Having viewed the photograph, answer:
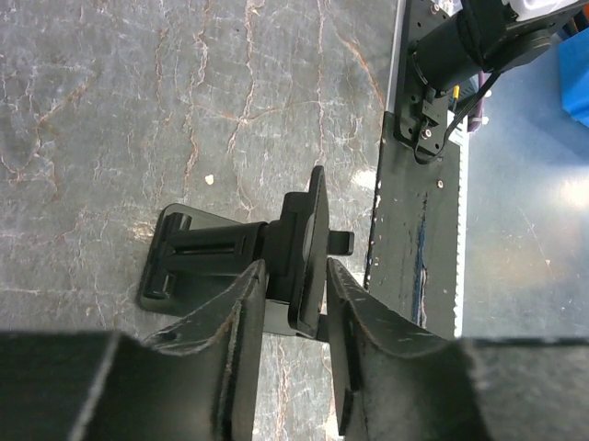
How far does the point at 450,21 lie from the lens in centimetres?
34.6

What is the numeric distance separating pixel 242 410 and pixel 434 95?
1.267ft

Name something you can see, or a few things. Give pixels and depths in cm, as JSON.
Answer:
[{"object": "black base rail", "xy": [419, 249], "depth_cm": 35.0}]

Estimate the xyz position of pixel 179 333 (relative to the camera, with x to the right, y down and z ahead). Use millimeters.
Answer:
(-25, 24, 76)

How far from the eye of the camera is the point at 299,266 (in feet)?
0.452

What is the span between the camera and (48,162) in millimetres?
208

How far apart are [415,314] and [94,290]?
0.853ft

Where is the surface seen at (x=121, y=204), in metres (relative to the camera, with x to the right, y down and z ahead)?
(-0.111, -0.011, 0.224)

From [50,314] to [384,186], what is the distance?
27.6 centimetres

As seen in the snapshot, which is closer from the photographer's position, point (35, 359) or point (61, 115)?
point (35, 359)

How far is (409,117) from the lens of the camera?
366 millimetres

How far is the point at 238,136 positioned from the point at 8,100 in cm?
13.9

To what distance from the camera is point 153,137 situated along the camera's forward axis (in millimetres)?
241

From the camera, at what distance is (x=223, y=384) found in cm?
6.1

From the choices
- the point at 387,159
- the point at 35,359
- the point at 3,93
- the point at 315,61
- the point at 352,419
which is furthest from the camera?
the point at 387,159

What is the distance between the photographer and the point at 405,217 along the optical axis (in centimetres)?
34.9

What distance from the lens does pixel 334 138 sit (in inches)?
12.72

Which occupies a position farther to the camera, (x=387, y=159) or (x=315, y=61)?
(x=387, y=159)
